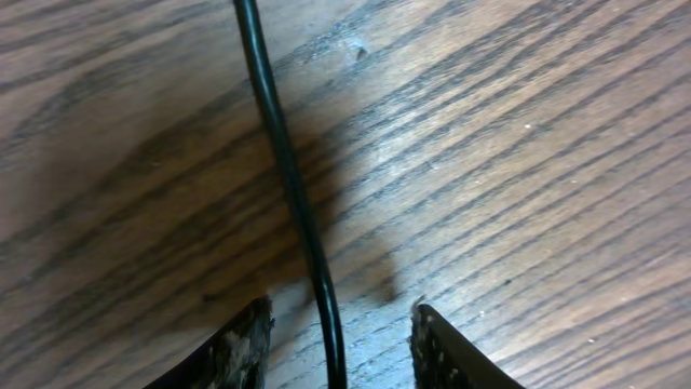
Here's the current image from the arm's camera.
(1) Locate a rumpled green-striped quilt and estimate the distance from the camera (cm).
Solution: No rumpled green-striped quilt in this image.
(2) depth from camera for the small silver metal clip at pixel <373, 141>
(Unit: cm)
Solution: Not in the image.
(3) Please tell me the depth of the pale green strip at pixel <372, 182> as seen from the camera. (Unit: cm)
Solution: Pale green strip not found.
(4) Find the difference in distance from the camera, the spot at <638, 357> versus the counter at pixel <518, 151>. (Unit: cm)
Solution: 2.7 centimeters.
